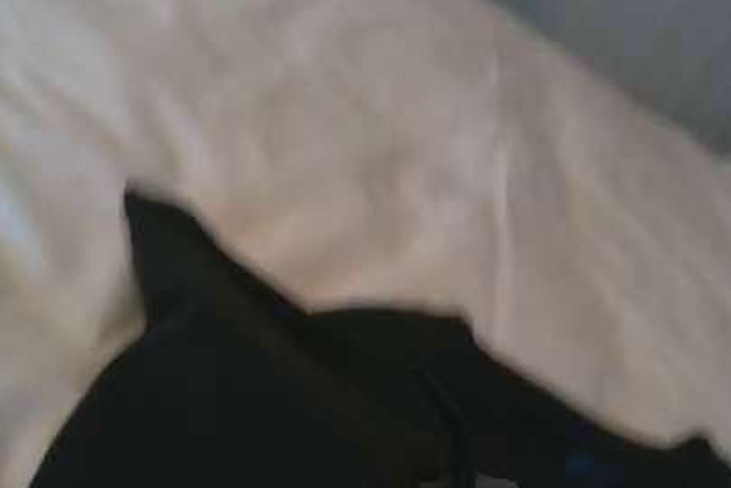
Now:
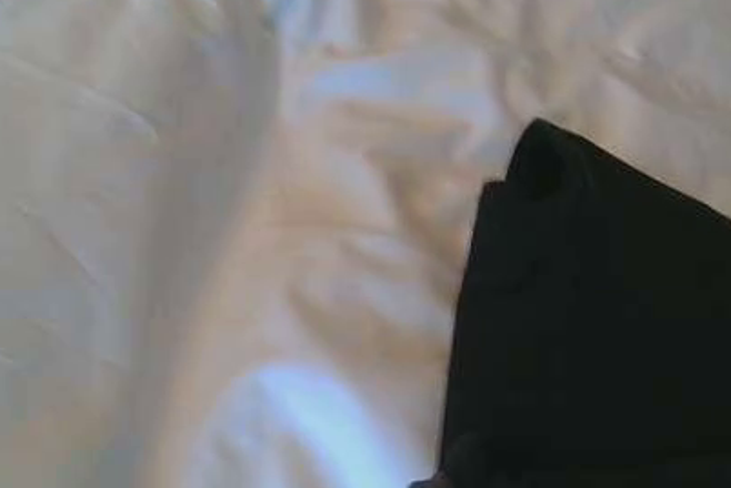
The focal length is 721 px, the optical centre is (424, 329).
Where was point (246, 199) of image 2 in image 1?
out of view
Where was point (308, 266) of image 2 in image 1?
out of view
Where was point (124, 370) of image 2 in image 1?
out of view
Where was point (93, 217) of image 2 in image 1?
out of view
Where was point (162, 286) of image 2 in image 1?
out of view
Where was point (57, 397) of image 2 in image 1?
out of view
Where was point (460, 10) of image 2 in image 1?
out of view
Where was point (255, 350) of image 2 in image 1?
out of view
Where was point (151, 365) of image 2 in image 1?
out of view
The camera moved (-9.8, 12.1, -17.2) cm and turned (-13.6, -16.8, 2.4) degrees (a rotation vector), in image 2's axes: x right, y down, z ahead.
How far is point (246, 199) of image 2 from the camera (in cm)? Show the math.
Same point in image 1: out of view, so can't triangulate
Estimated depth ≈ 32.5 cm
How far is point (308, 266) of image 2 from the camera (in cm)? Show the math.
Same point in image 1: out of view, so can't triangulate
Estimated depth ≈ 29.8 cm
